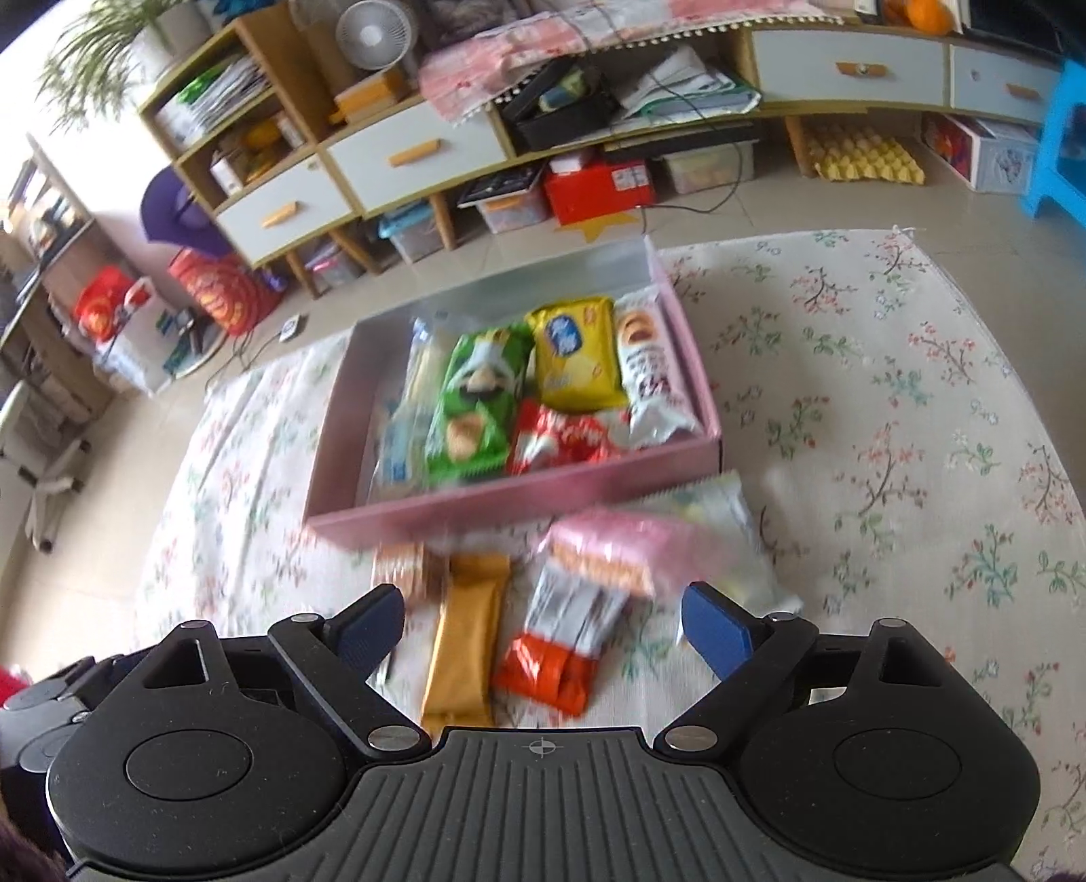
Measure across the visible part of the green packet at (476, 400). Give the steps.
Actual size ~ 4.9 cm
Opposite edges: (441, 393), (516, 409)
Size in the image = sqrt((516 - 441)**2 + (409 - 393)**2) = 77 px
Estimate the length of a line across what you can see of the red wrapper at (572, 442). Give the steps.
Actual size ~ 6.4 cm
Opposite edges: (515, 436), (624, 449)
Size in the image = sqrt((624 - 515)**2 + (449 - 436)**2) = 110 px
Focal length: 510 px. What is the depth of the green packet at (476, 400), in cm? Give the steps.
Depth = focal length * actual size / size in the image = 510 * 4.9 / 77 = 32.5 cm
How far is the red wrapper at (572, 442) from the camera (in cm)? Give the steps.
Depth = focal length * actual size / size in the image = 510 * 6.4 / 110 = 29.7 cm
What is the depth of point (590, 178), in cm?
96.3
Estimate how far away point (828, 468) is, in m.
0.255
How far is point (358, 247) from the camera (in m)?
1.169
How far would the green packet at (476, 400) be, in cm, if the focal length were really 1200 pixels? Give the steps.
Depth = focal length * actual size / size in the image = 1200 * 4.9 / 77 = 76.4 cm
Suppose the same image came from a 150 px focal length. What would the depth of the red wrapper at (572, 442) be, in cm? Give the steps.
Depth = focal length * actual size / size in the image = 150 * 6.4 / 110 = 8.7 cm
